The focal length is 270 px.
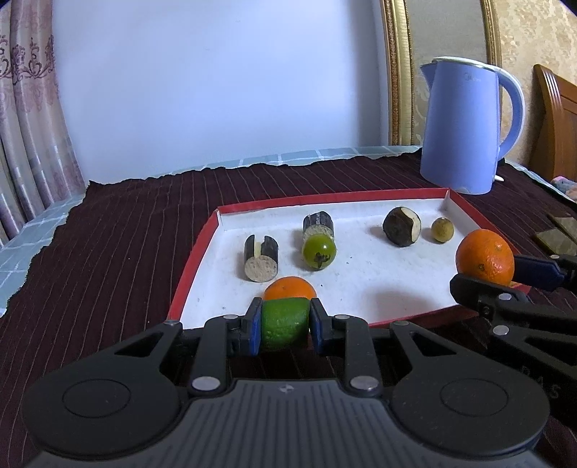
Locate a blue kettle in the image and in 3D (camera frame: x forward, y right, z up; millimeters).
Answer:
[469, 126], at (332, 296, 183)

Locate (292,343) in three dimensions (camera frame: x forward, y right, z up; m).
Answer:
(0.122, 0.003, -0.049)

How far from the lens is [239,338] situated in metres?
0.100

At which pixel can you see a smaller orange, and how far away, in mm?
(289, 288), 198 mm

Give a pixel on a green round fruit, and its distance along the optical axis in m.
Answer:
(319, 252), 0.245 m

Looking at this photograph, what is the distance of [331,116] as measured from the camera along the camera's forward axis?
2.557 ft

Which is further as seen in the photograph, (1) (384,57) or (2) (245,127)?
(2) (245,127)

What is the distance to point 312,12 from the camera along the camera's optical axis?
588mm

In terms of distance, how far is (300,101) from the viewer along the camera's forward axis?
756 mm

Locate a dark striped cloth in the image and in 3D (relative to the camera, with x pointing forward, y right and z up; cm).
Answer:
(119,230), at (37.6, -26.8, 1.4)

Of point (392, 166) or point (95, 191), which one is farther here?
point (95, 191)

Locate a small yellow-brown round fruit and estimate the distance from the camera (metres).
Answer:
(443,229), 0.261 metres

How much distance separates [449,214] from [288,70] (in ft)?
2.141

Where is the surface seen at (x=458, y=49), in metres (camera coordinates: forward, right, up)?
(0.518, 0.508, 0.562)

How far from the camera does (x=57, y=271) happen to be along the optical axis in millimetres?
297

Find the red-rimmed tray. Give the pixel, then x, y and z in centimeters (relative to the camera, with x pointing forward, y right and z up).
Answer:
[197, 263], at (25.0, -8.5, -2.3)

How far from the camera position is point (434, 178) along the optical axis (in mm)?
414

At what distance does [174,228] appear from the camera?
1.191 feet

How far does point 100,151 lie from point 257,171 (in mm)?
786

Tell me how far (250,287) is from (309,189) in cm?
22.8

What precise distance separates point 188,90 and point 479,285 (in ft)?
2.984

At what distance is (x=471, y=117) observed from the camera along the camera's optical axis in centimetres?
32.3

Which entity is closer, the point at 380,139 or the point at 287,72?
the point at 287,72
